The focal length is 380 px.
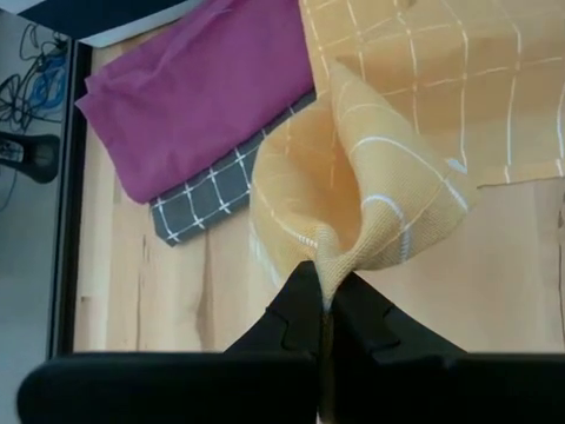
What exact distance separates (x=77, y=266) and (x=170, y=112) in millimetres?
220

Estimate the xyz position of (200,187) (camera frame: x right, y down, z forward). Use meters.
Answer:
(-0.076, -0.022, 0.353)

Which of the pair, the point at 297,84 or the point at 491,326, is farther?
the point at 297,84

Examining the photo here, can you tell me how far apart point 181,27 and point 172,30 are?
0.039 feet

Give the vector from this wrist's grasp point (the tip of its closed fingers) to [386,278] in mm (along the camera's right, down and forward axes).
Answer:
(70, 31, 181)

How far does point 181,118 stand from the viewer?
355mm

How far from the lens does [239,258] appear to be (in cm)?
34.8

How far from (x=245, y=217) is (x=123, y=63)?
0.203m

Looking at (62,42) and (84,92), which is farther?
(62,42)

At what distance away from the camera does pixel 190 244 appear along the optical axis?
1.226 ft

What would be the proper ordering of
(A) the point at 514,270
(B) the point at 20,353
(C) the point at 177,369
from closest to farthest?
(C) the point at 177,369 → (A) the point at 514,270 → (B) the point at 20,353

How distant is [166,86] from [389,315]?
1.133 ft

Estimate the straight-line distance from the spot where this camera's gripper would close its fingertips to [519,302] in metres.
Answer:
0.209

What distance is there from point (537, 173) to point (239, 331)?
26.3 centimetres

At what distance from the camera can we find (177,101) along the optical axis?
1.173ft

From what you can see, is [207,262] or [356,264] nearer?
[356,264]

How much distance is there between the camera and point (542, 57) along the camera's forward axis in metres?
0.252

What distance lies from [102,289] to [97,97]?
0.203 m

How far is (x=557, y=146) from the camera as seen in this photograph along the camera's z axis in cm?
25.3

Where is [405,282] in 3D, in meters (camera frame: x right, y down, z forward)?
(0.092, 0.052, 0.284)

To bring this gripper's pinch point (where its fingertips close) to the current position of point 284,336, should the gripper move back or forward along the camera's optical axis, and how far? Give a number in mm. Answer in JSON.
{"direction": "back", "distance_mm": 46}

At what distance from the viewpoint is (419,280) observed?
280 mm

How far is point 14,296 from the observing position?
189.8 cm

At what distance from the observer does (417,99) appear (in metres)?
0.271

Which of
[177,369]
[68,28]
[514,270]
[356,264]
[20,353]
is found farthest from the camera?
[20,353]

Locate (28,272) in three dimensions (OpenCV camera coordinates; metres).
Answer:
(-1.258, 0.301, 1.868)

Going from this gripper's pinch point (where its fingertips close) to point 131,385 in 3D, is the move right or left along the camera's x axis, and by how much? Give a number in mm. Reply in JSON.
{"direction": "left", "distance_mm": 24}
